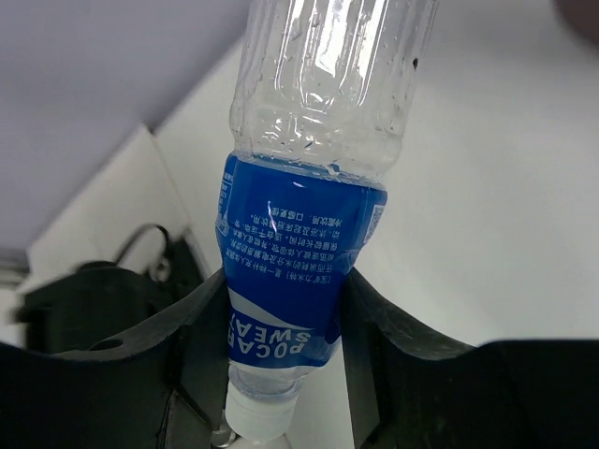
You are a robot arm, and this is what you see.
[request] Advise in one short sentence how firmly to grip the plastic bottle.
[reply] Grip it gently but securely so the thin plastic doesn't crumple or slip.
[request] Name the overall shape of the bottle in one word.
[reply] Cylindrical
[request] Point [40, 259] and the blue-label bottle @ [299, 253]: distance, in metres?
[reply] roughly 0.545 m
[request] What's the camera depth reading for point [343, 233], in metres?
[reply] roughly 0.118 m
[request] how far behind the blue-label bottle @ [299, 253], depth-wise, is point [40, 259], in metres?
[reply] roughly 0.401 m
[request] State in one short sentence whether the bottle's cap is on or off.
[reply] The bottle's white cap is on.
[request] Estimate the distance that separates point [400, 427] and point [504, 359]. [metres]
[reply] roughly 0.039 m
